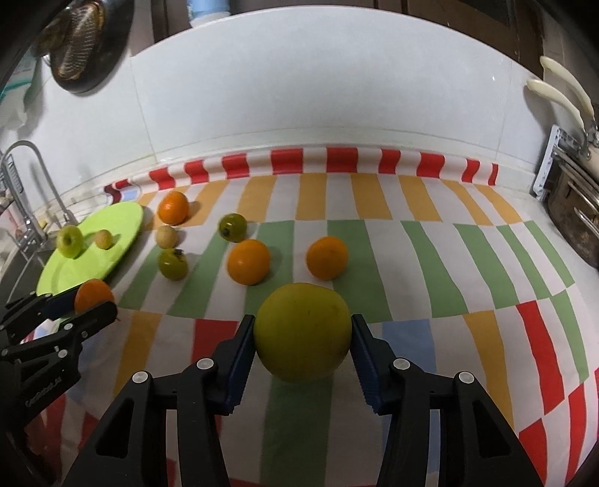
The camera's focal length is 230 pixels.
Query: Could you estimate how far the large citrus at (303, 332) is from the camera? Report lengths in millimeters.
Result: 90 mm
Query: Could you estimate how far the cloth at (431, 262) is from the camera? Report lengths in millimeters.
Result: 185 mm
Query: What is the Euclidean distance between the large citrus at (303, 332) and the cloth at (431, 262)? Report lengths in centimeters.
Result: 15.1 cm
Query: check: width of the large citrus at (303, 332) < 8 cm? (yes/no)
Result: Yes
